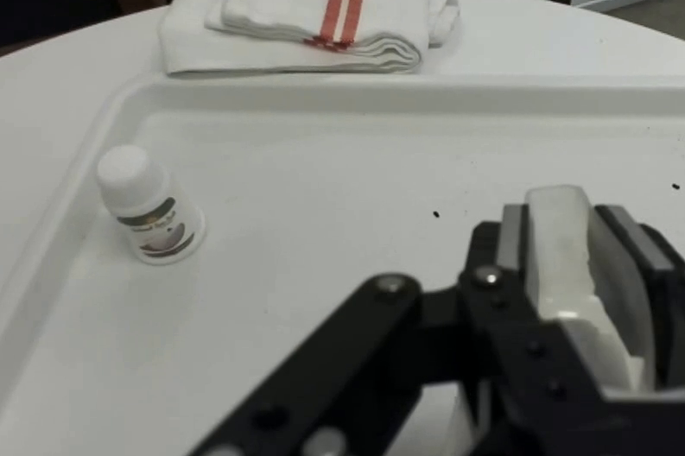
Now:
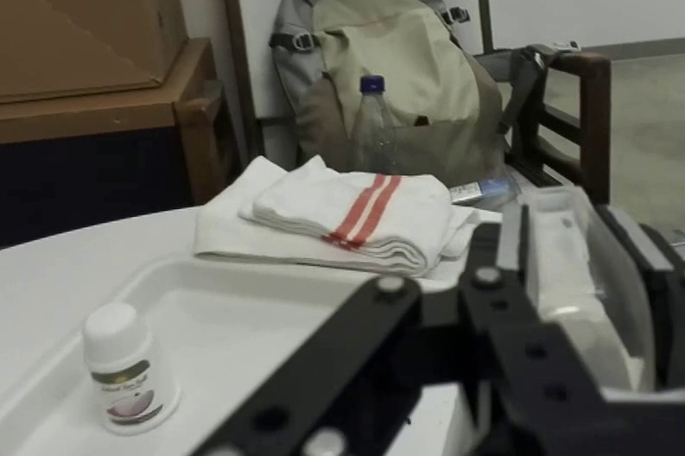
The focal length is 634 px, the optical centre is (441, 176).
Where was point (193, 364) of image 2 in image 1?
[206, 188]
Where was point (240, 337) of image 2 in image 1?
[244, 154]
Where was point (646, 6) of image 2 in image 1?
out of view
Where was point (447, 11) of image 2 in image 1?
out of view
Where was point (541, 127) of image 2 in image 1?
out of view
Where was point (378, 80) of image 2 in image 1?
out of view
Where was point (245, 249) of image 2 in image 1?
[224, 62]
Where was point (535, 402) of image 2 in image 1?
on the gripper
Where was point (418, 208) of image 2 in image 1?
out of view
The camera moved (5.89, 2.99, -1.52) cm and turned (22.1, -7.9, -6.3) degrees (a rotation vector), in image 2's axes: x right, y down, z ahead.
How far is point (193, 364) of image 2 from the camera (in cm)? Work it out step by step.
In image 1: (206, 188)
Lens distortion: small
With the camera's turn undone = (206, 188) rotated by (-22.1, 7.9, 6.3) degrees = (274, 418)
Parallax in x = 274 - 193 = 81 px
Pixels from centre = 274 - 441 = -167 px
Depth = (focal length * move right - pixels from centre * move ahead) / parallax = (634 * 5.89 - (-167) * (-1.52)) / 81 = (3734.26 - 253.84) / 81 = 3480.42 / 81 = 43.0 cm
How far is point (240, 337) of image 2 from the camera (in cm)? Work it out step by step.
In image 1: (244, 154)
Lens distortion: small
With the camera's turn undone = (244, 154) rotated by (-22.1, 7.9, 6.3) degrees = (319, 387)
Parallax in x = 319 - 240 = 79 px
Pixels from centre = 319 - 441 = -122 px
Depth = (focal length * move right - pixels from centre * move ahead) / parallax = (634 * 5.89 - (-122) * (-1.52)) / 79 = (3734.26 - 185.44) / 79 = 3548.82 / 79 = 44.9 cm
